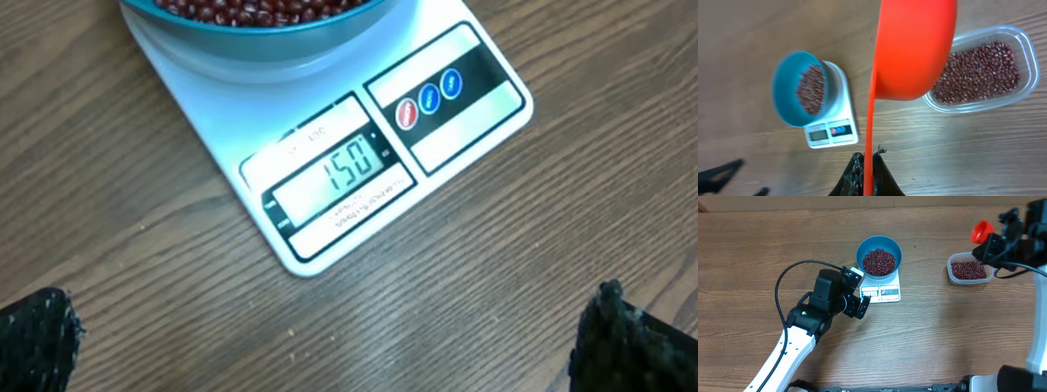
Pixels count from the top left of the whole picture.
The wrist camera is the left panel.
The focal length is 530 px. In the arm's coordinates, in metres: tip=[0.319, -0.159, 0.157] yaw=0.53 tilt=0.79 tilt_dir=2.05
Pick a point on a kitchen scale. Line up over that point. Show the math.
Kitchen scale: at (466, 123)
Where the gripper would land: (314, 317)
Error right in the picture: about 0.074 m
Error up in the picture: about 0.093 m
Picture right, in the arm's axes = (cos(yaw), sin(yaw)) = (cos(0.53), sin(0.53)) = (0.863, 0.506)
Picture up, in the arm's axes = (-sin(yaw), cos(yaw)) = (-0.506, 0.863)
Move = error right * picture right + error up * picture up = 0.074 * (0.863, 0.506) + 0.093 * (-0.506, 0.863) = (0.017, 0.118) m
Target = tip + move = (0.319, -0.159) + (0.017, 0.118) = (0.336, -0.041) m
Length of the move = sqrt(0.017^2 + 0.118^2) = 0.119 m
Lined up to begin with (within 0.02 m)? 0.119 >= 0.02, so no
